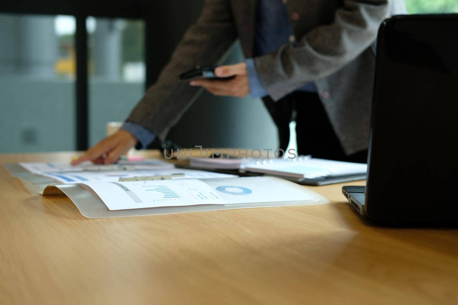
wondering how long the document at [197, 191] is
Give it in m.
~0.32 metres.
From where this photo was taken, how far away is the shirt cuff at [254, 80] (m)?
~1.33 metres.
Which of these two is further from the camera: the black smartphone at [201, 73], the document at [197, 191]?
The black smartphone.
